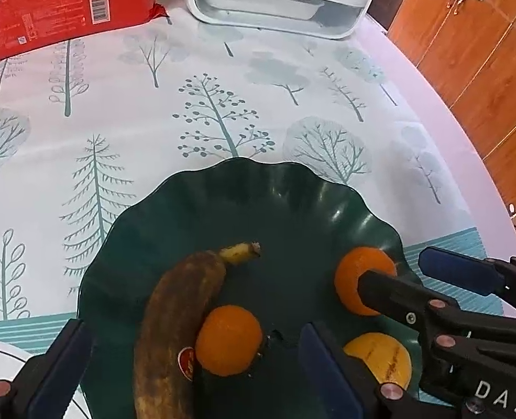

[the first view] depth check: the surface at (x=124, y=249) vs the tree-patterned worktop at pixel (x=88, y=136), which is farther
the tree-patterned worktop at pixel (x=88, y=136)
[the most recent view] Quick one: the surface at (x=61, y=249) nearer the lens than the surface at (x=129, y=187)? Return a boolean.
true
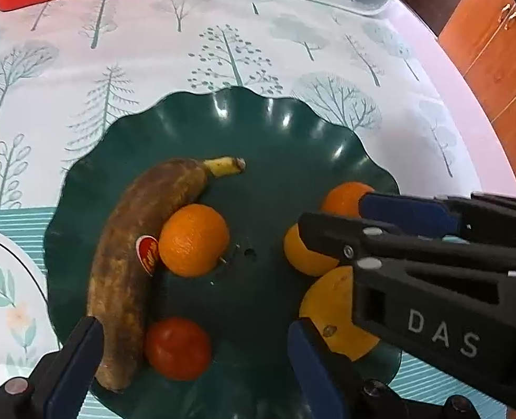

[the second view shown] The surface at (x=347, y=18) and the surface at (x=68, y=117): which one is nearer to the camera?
the surface at (x=68, y=117)
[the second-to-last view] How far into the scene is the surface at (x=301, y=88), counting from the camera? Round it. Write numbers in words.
thirty-four centimetres
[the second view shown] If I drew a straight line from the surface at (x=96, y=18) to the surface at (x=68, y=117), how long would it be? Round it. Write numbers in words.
sixteen centimetres
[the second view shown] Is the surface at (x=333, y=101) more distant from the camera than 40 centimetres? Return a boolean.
false
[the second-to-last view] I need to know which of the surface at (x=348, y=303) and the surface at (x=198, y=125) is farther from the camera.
the surface at (x=198, y=125)
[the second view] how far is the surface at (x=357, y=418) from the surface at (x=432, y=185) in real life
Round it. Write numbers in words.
twenty-seven centimetres
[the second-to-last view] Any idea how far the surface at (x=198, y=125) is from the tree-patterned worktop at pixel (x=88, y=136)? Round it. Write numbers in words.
ten centimetres
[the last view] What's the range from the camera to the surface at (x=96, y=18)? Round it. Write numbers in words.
twenty-nine centimetres
